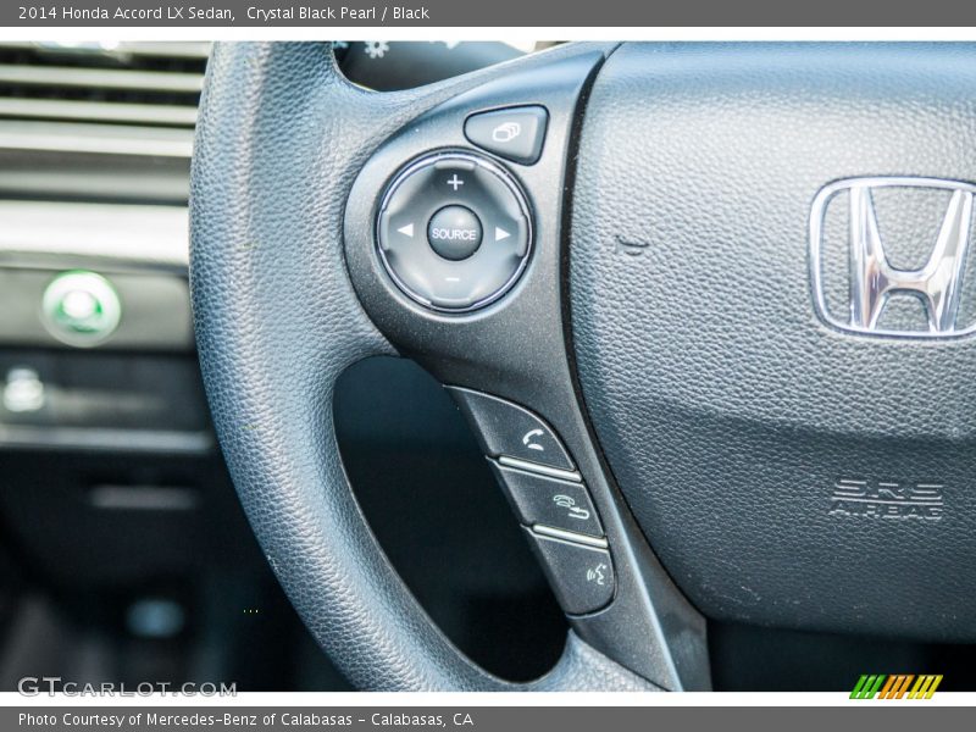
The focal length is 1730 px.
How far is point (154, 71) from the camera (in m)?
0.504
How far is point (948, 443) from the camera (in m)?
0.417
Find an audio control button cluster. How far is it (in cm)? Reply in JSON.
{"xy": [454, 231], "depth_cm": 42.0}
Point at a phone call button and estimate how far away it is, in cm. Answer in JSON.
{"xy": [511, 431], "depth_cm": 43.8}
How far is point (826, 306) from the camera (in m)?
0.410
